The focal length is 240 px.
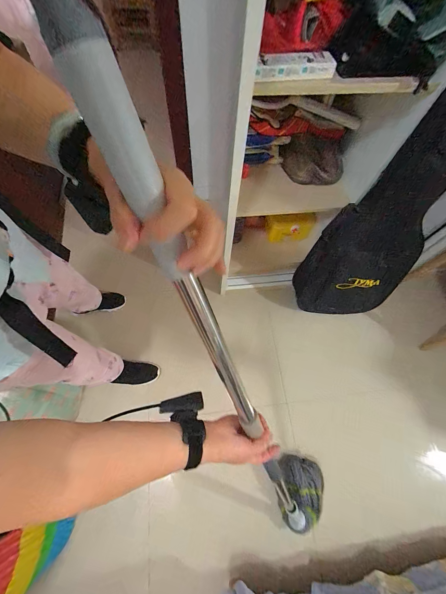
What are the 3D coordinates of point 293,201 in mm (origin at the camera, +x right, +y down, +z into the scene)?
(299, -410, 1034)

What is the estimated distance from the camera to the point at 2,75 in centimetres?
24.1

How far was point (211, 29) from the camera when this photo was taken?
0.43 metres

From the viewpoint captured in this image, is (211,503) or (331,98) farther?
(211,503)

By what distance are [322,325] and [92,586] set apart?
1435mm

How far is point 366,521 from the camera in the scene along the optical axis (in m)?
1.00

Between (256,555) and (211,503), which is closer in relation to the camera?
(256,555)

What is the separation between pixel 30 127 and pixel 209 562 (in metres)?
1.33

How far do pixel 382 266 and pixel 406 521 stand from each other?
1.03m

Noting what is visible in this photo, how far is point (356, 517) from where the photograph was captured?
3.346ft

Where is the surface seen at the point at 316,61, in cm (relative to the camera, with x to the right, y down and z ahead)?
(20.6, -52.0, 53.3)

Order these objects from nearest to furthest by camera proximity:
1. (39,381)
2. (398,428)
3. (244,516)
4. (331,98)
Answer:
(39,381), (331,98), (244,516), (398,428)

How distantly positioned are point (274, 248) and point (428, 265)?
0.73m

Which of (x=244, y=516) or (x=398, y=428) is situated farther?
(x=398, y=428)

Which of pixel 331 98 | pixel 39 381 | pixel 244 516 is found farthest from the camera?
pixel 244 516

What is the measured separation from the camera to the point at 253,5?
0.36 m

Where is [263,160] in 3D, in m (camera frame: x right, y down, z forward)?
(0.165, -0.560, 0.997)

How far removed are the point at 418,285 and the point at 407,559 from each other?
1.09 meters

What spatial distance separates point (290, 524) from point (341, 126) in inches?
57.65

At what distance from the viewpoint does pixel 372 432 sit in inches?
48.23

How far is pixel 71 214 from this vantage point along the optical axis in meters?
1.22

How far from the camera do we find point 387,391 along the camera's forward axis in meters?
1.24

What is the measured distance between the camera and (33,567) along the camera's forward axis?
2.322 ft
